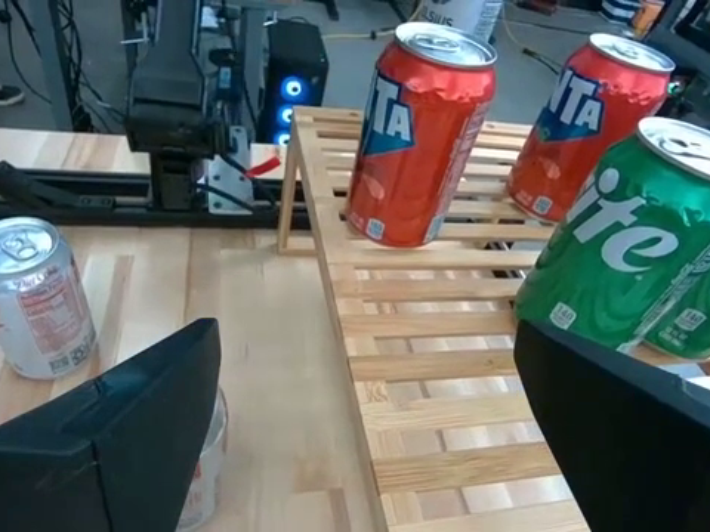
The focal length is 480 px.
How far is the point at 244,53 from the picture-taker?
5.887 ft

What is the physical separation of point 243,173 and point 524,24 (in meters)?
4.696

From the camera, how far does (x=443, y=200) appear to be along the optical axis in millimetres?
300

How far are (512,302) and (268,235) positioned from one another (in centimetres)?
32.1

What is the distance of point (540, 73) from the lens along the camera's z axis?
3534mm

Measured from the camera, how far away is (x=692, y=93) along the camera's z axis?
302.4 centimetres

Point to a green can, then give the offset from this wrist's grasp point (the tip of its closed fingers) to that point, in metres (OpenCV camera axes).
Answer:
(635, 238), offset (0.112, -0.029, 0.097)

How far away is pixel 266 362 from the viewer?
0.428 metres

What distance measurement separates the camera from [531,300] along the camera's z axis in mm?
264

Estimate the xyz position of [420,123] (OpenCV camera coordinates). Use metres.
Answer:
(0.035, -0.076, 0.259)

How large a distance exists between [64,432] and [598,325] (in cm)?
23.6

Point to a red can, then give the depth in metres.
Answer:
(428, 135), 0.262 metres

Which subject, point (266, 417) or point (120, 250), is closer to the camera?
point (266, 417)

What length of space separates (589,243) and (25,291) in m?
0.331

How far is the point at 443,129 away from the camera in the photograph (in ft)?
0.851

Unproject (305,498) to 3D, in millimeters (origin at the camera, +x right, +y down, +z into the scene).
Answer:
(-37, 170, 351)

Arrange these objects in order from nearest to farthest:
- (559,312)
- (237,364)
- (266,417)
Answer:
(559,312)
(266,417)
(237,364)

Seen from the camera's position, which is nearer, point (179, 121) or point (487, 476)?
point (487, 476)

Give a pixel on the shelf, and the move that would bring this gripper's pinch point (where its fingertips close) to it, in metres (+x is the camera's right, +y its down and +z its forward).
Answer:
[428, 399], offset (0.029, 0.048, 0.128)

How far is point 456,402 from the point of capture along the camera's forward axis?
23.7 cm
